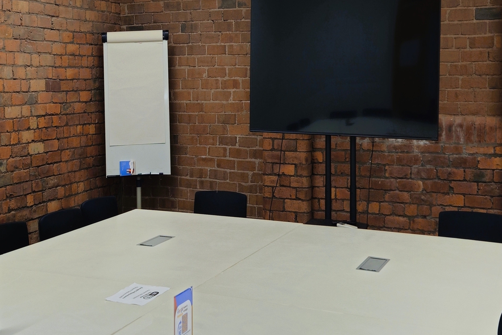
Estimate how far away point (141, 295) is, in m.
2.814
